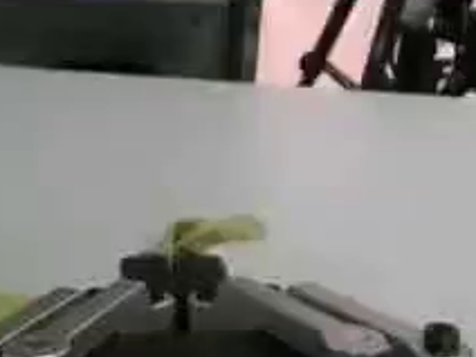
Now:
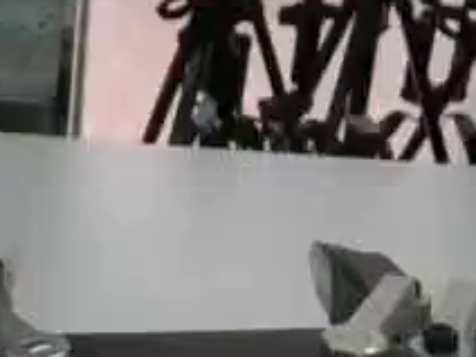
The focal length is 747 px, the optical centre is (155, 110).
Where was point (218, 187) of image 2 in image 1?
out of view
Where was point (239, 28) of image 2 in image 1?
out of view
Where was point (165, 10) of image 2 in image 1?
out of view
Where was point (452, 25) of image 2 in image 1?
out of view
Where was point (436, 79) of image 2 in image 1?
out of view
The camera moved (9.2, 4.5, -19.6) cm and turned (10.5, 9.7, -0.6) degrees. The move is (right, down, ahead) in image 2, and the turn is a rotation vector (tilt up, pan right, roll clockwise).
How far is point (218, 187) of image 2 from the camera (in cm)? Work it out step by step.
Match in image 1: out of view, so can't triangulate
Depth by eye ~ 55.1 cm
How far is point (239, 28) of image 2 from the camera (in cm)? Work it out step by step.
Match in image 1: out of view, so can't triangulate
Depth by eye ~ 111.9 cm
